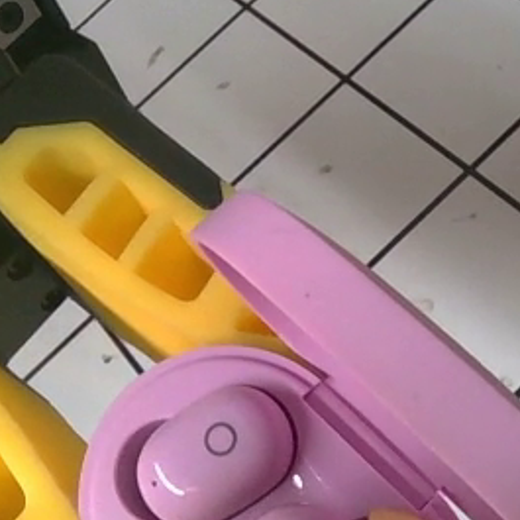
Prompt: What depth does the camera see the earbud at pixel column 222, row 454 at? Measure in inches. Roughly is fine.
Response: 4 in

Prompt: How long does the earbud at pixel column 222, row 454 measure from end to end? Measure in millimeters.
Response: 21 mm

